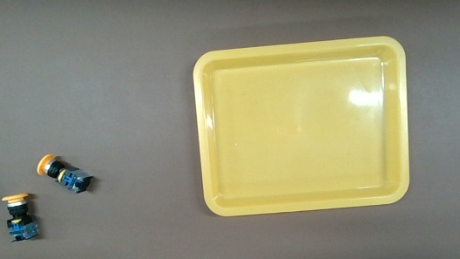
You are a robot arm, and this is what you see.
What's the distance to the yellow tray from the camera position? Report lengths in inches. Answer in a sentence. The range from the camera to the yellow tray is 22.1 inches.
Quick check: width of the yellow tray? Report lengths in inches. Answer in a sentence. The breadth of the yellow tray is about 13.1 inches.
Determine the distance from the yellow tray at pixel (301, 125) to the yellow buttons at pixel (19, 216). Report lengths in inches. Reply in plain English. Straight-line distance, the yellow tray to the yellow buttons: 19.6 inches.
